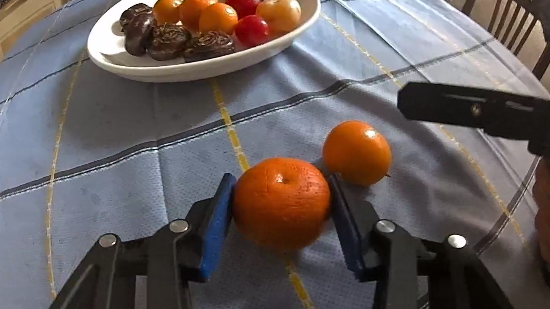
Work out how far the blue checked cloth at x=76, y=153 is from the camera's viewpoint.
roughly 14.5 centimetres

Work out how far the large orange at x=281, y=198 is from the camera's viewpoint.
roughly 9.4 centimetres

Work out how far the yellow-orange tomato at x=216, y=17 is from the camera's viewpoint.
roughly 19.7 centimetres

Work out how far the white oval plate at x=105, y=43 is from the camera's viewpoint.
roughly 20.8 centimetres

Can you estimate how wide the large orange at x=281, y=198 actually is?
roughly 4.1 centimetres

